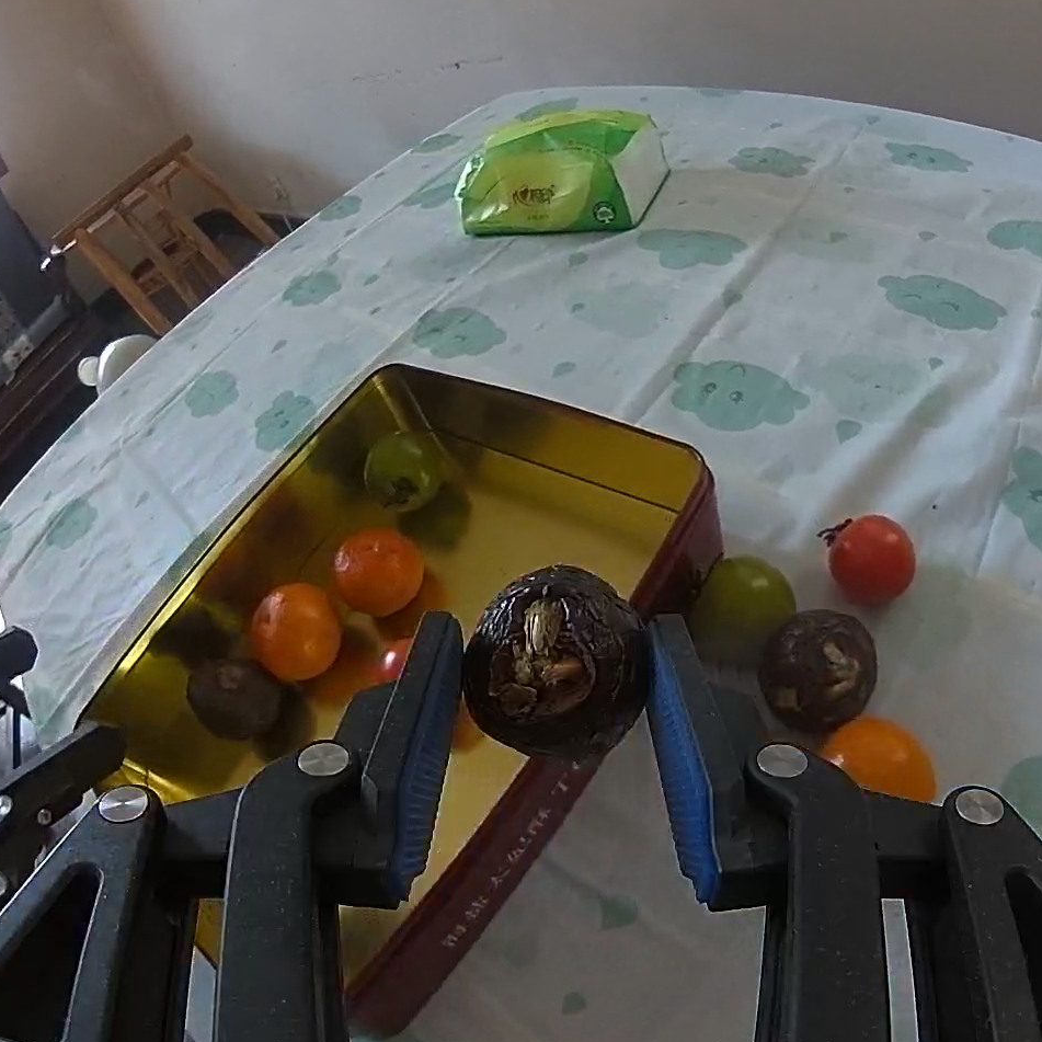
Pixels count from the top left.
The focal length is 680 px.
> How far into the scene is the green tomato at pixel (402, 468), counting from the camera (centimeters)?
29.1 centimeters
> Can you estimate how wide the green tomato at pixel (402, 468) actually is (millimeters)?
36 millimeters
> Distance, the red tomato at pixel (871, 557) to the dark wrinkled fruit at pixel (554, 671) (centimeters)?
14.7 centimeters
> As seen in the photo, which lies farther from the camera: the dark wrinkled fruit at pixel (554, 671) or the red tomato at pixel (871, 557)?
the red tomato
